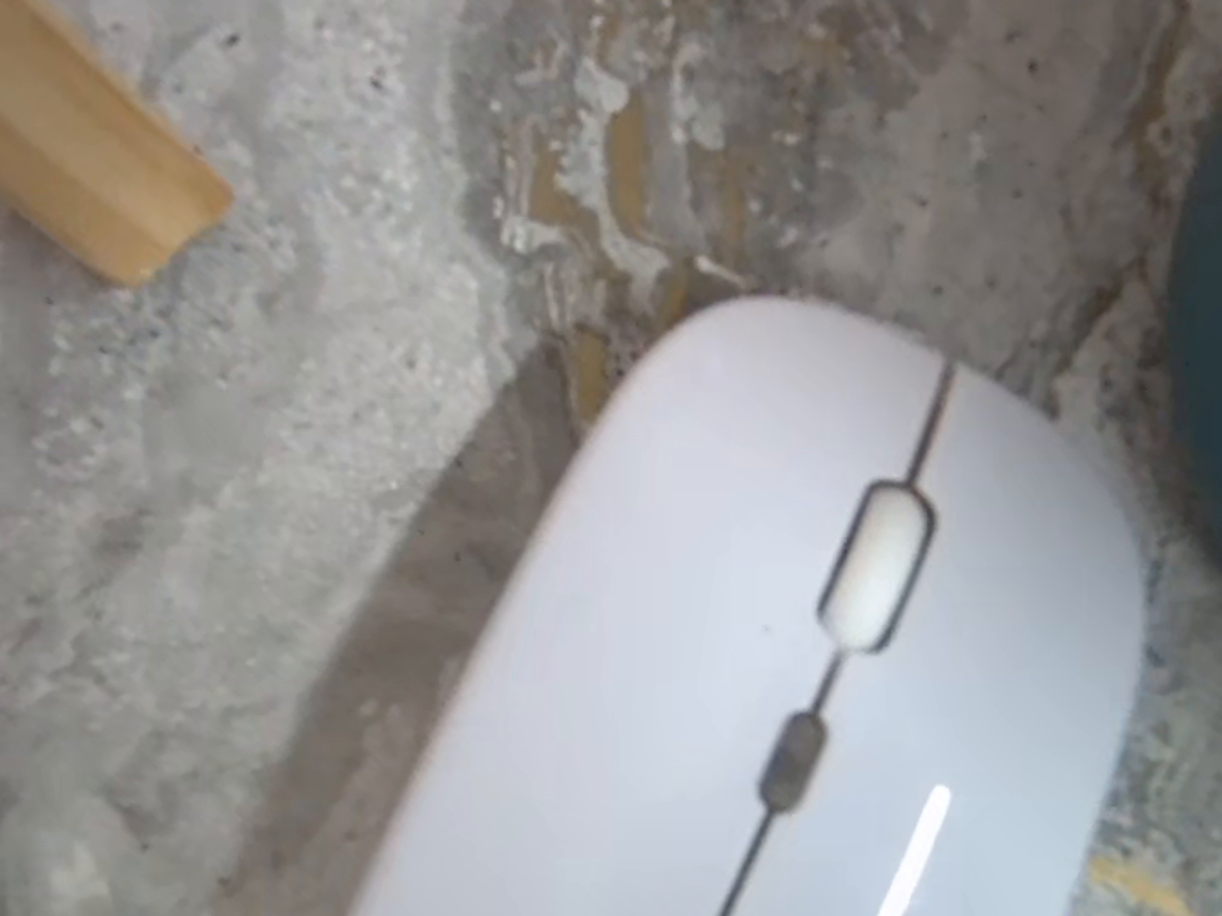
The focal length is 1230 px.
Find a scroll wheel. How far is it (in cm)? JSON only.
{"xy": [862, 598], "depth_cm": 10.3}
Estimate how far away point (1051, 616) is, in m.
0.104
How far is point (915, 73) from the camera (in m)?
0.133
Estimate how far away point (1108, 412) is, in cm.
13.1
